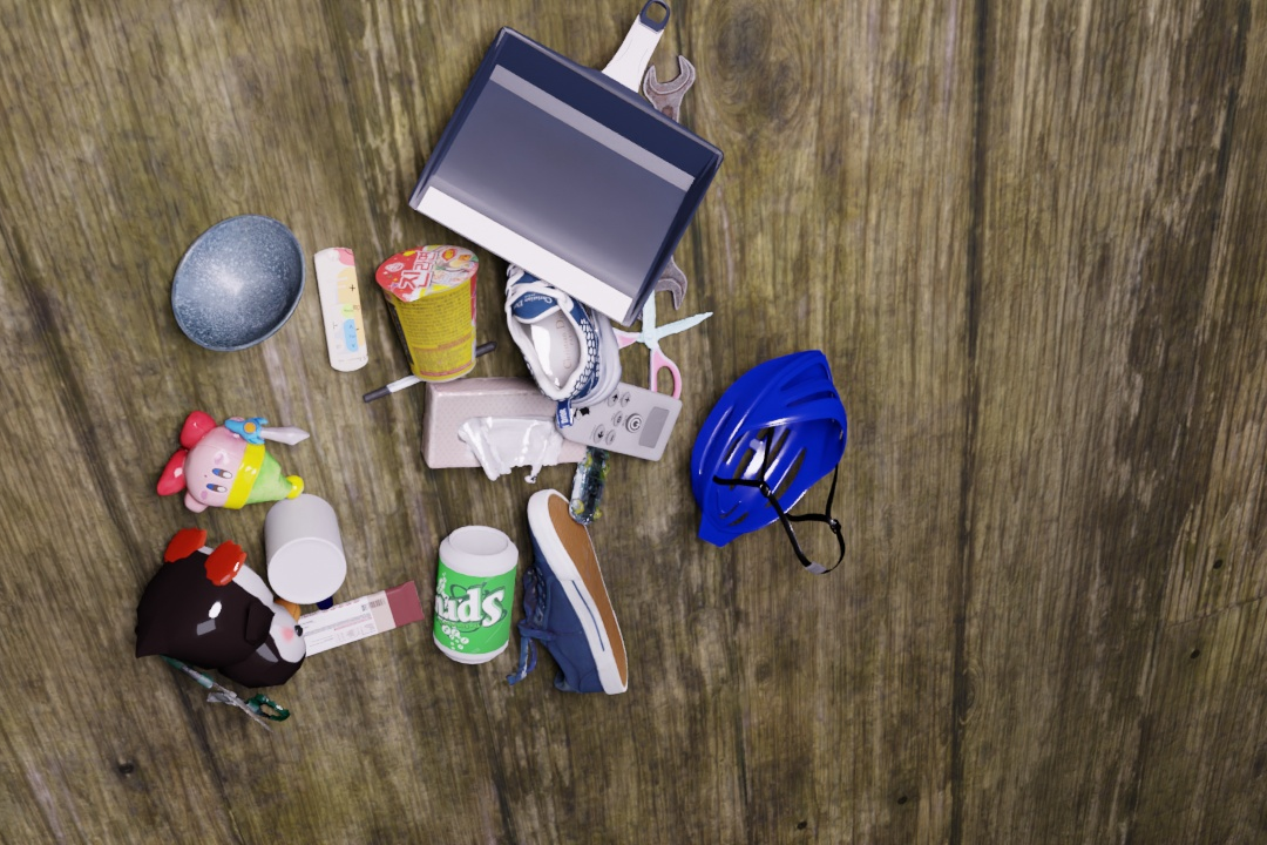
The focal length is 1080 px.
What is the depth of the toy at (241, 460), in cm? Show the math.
Opposite edges: (156, 485), (304, 486)
Physical size across the line of sight ≈ 15.1 cm
Apparent size = sqrt((304 - 156)^2 + (486 - 485)^2) = 148 px
Depth = focal length * physical size / apparent size = 1080 * 15.1 / 148 = 110.2 cm
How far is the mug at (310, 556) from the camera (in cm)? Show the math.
Opposite edges: (305, 493), (305, 604)
Physical size across the line of sight ≈ 11.8 cm
Apparent size = 604 - 493 = 111 px
Depth = focal length * physical size / apparent size = 1080 * 11.8 / 111 = 114.8 cm
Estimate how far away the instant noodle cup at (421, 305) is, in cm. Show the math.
Opposite edges: (427, 245), (427, 382)
Physical size across the line of sight ≈ 13.6 cm
Apparent size = 382 - 245 = 137 px
Depth = focal length * physical size / apparent size = 1080 * 13.6 / 137 = 107.2 cm
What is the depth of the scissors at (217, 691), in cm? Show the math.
Opposite edges: (162, 658), (284, 719)
Physical size across the line of sight ≈ 14.8 cm
Apparent size = sqrt((284 - 162)^2 + (719 - 658)^2) = 136 px
Depth = focal length * physical size / apparent size = 1080 * 14.8 / 136 = 117.5 cm
